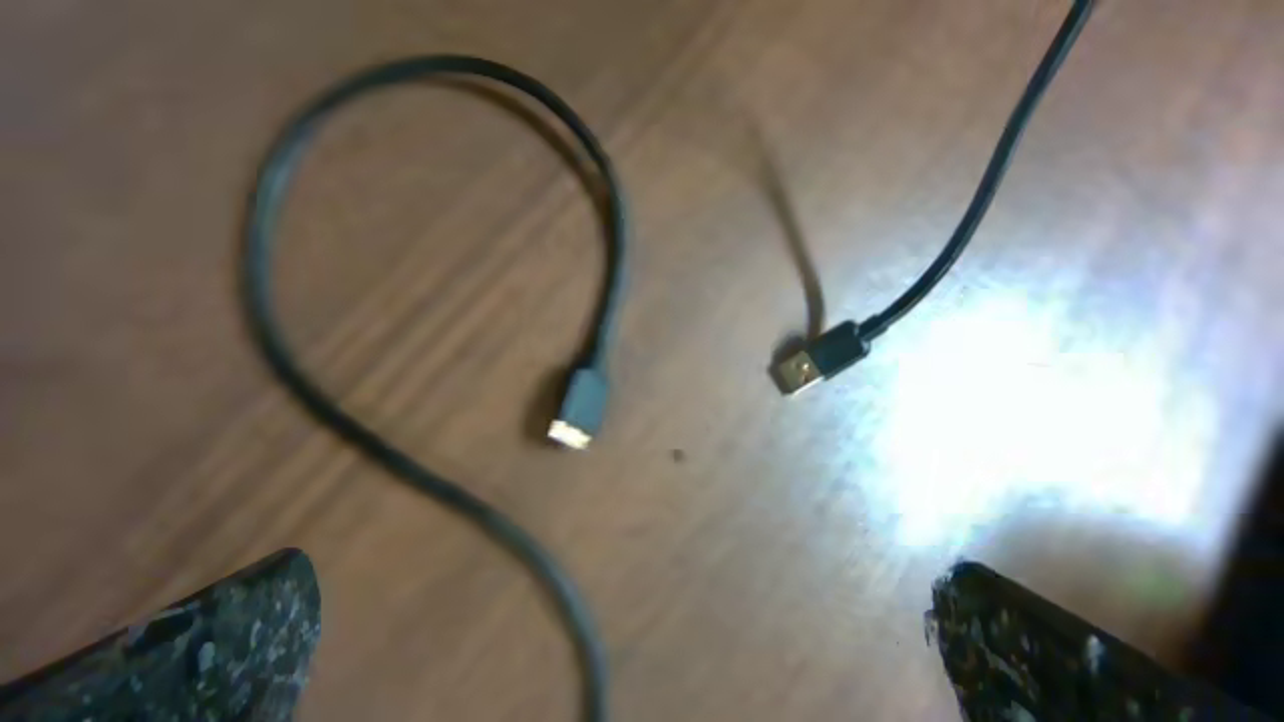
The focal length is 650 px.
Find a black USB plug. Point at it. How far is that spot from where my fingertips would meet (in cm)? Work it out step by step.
Where the fingertips would meet: at (636, 592), depth: about 9.5 cm
Black USB plug: at (835, 349), depth: about 25.2 cm
Forward = object depth - fingertip depth = 25.2 - 9.5 = 15.7 cm
Right of the fingertips: about 7.5 cm
Down from the fingertips: about -3.8 cm
Total distance = sqrt(forward^2 + right^2 + down^2) = sqrt(15.7^2 + 7.5^2 + (-3.8)^2) = 17.8 cm
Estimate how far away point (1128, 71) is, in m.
0.312
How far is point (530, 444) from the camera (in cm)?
22.5
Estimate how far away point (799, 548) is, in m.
0.238
